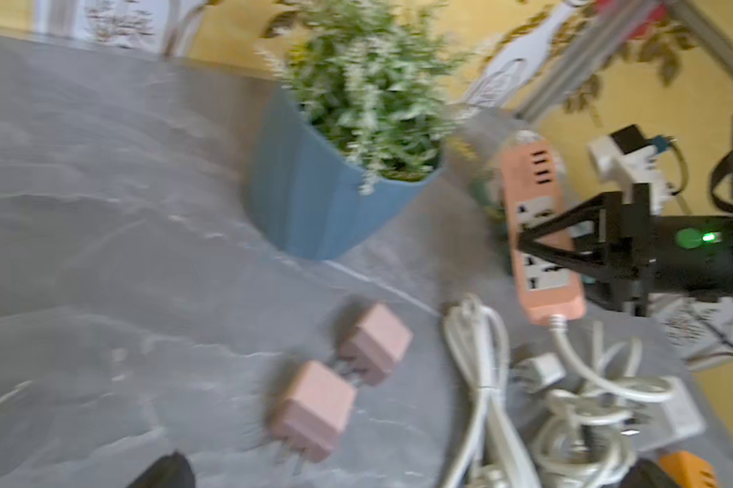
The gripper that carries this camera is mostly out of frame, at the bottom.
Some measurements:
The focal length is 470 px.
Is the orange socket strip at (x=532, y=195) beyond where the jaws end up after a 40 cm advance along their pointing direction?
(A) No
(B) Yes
A
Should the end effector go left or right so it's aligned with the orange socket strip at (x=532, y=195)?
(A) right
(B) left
A
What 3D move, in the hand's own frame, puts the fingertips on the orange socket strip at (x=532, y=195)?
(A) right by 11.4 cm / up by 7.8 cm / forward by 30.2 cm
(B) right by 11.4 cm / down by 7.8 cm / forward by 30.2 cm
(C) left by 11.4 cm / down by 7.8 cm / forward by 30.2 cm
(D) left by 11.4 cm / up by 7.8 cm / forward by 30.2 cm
B
